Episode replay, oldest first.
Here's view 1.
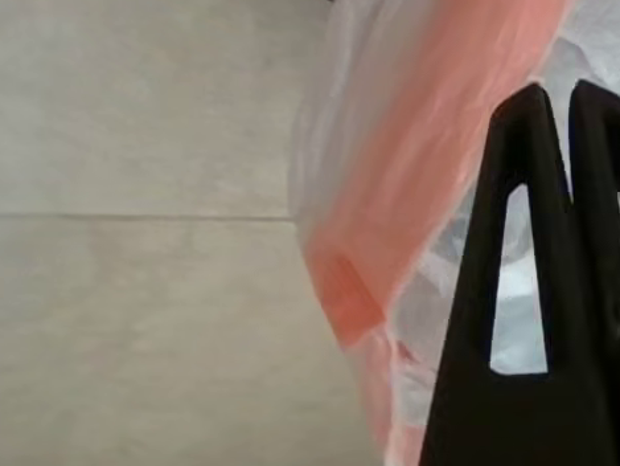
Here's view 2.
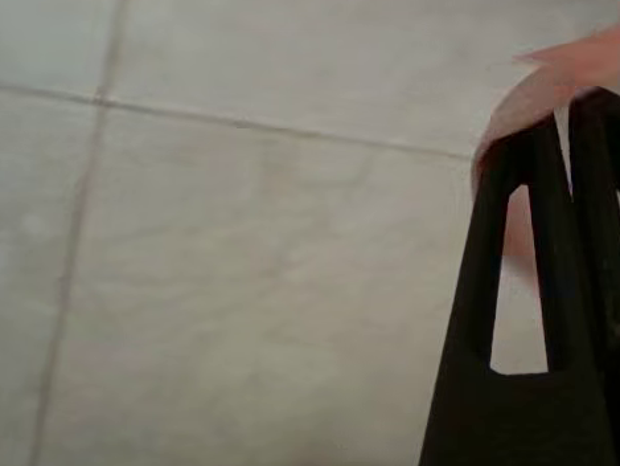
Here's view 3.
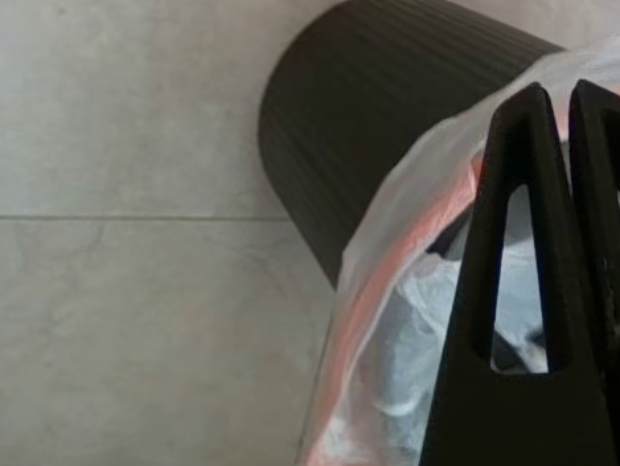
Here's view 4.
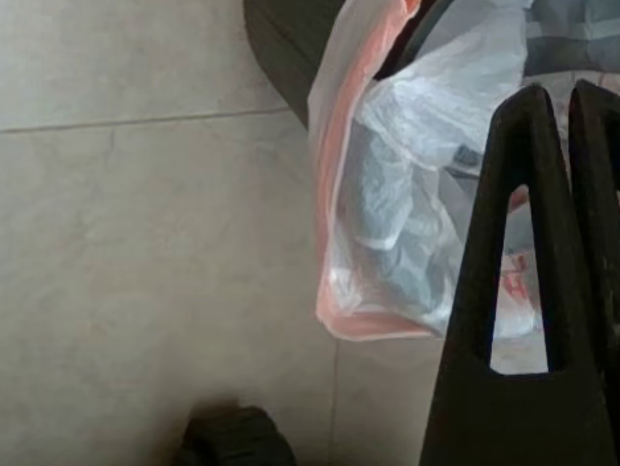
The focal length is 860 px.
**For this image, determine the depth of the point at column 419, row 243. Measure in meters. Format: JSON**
{"estimate_m": 0.427}

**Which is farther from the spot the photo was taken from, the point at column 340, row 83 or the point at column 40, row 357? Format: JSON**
{"estimate": "point at column 40, row 357"}

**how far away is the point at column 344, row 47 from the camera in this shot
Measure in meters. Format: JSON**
{"estimate_m": 0.394}

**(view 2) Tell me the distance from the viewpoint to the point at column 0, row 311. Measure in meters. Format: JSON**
{"estimate_m": 0.434}

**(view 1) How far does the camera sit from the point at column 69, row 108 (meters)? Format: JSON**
{"estimate_m": 0.435}

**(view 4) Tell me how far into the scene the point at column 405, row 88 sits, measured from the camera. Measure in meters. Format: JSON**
{"estimate_m": 0.367}

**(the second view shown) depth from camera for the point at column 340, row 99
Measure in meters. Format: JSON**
{"estimate_m": 0.371}

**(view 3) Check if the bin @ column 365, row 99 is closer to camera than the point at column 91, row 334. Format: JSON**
{"estimate": true}

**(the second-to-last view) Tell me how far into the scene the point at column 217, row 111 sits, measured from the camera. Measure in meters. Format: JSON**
{"estimate_m": 0.609}

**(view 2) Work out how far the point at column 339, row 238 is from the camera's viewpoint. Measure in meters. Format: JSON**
{"estimate_m": 0.428}

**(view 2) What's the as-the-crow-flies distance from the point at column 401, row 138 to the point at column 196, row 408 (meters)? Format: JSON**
{"estimate_m": 0.207}

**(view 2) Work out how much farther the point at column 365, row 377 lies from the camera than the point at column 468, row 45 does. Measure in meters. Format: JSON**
{"estimate_m": 0.150}

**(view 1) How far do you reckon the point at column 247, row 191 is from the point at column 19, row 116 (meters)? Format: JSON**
{"estimate_m": 0.119}

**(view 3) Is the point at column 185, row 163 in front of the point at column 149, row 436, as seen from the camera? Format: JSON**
{"estimate": true}

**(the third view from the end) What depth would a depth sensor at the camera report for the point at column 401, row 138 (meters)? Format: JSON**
{"estimate_m": 0.389}

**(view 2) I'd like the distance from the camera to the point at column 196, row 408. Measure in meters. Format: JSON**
{"estimate_m": 0.505}

